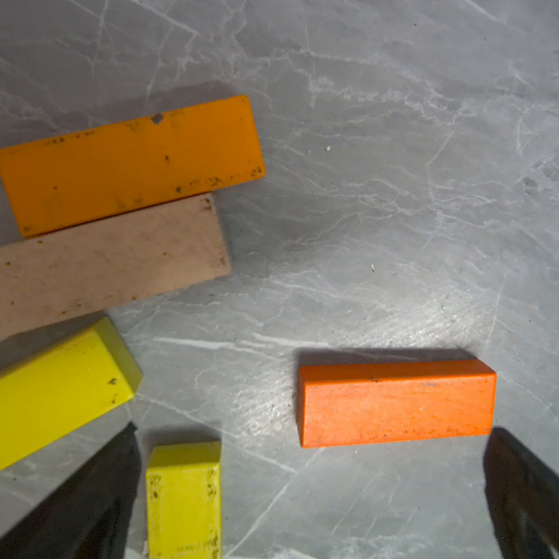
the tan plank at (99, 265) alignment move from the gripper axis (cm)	left by 7.6 / up by 2.3
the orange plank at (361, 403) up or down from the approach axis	down
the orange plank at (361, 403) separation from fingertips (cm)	6.3
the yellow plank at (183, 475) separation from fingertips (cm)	8.0
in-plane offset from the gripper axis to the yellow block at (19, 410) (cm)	left by 10.6 / down by 2.1
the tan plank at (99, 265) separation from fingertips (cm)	9.4
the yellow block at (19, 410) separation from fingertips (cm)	11.2
